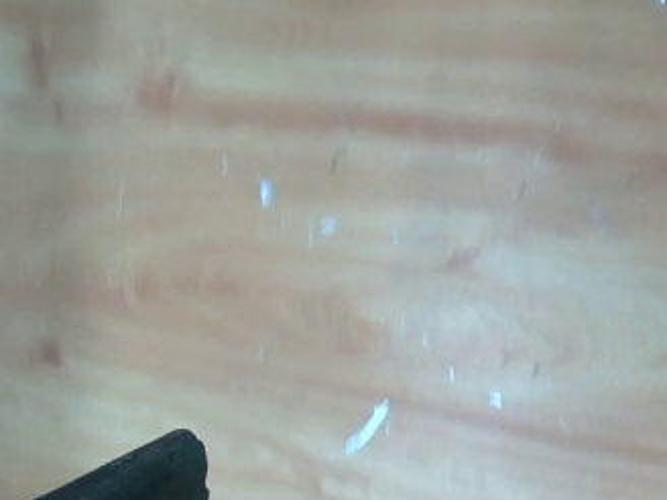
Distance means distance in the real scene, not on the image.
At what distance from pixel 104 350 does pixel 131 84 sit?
152mm

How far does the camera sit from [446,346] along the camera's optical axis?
17.16 inches

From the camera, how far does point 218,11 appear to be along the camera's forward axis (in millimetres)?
500

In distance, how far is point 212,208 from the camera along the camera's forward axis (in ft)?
1.643

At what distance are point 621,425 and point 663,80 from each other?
0.532 feet

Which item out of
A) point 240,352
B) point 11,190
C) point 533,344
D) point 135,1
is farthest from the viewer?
point 11,190

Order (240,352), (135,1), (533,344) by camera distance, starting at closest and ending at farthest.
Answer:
(533,344)
(240,352)
(135,1)

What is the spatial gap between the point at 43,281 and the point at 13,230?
0.121 feet

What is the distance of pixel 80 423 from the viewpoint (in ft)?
1.778

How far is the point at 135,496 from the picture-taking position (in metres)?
0.123

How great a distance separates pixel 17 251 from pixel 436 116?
10.80 inches

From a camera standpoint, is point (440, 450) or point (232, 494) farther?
point (232, 494)

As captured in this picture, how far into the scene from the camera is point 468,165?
43.3 cm

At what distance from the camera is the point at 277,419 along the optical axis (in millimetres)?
480

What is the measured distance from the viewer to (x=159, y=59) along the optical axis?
51.8 cm

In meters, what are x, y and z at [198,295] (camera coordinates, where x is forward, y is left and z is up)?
(0.505, 0.072, -0.026)

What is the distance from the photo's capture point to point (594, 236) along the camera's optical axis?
40.2 centimetres

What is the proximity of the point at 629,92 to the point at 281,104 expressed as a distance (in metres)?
0.183

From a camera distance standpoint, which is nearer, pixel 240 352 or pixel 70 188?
pixel 240 352

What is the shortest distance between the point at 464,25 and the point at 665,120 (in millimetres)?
110

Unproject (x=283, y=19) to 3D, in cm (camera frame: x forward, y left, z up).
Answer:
(48.2, 2.3, 11.9)

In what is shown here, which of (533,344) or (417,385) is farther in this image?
(417,385)

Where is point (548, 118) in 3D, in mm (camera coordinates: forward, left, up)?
(415, -103, 63)
